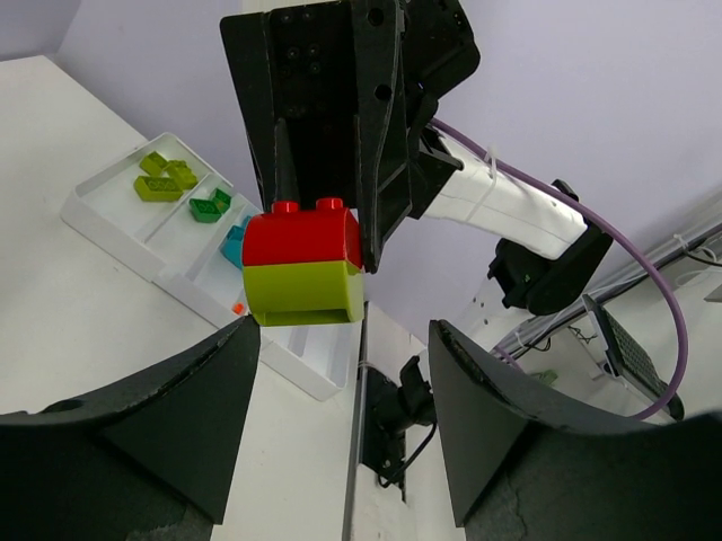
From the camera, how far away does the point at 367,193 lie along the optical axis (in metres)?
0.180

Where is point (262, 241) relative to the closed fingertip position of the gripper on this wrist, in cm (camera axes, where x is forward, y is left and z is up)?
(-1.5, 2.4, 2.7)

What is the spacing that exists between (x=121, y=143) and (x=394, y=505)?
68.6 centimetres

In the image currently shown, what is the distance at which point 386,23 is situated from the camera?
7.47 inches

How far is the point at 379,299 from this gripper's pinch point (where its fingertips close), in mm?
807

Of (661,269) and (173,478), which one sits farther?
(661,269)

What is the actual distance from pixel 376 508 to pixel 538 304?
354 millimetres

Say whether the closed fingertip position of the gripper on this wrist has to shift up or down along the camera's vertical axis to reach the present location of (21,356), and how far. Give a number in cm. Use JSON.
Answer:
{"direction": "down", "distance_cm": 5.9}

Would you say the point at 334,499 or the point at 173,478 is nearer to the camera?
the point at 173,478

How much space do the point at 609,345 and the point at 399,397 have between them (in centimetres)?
39.8

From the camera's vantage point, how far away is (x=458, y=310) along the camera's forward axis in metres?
0.962

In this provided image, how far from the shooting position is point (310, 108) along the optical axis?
0.219 metres

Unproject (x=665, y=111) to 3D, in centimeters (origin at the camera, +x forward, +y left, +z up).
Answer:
(71.4, -50.0, 26.6)

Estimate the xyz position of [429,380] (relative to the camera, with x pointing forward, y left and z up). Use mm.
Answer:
(657, -104, -159)

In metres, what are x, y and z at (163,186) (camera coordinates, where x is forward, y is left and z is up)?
(0.658, 0.294, 0.130)

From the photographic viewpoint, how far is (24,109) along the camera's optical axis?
22.83 inches

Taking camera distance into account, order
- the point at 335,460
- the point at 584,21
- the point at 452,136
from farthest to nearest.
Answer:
the point at 584,21
the point at 335,460
the point at 452,136

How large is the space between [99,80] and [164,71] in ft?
0.373

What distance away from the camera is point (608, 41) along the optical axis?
66.4 cm

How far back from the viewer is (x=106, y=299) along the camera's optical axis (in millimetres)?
498

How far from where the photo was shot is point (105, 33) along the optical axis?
69.1 centimetres

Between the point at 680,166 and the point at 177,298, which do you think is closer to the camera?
the point at 177,298

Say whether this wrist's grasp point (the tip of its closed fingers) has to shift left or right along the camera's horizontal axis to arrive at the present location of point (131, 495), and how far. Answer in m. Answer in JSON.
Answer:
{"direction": "left", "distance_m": 0.029}

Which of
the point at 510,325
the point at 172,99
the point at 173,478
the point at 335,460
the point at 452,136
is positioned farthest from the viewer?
the point at 172,99

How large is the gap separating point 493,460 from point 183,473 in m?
0.059

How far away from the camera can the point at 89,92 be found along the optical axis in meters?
0.702

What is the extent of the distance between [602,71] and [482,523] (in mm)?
789
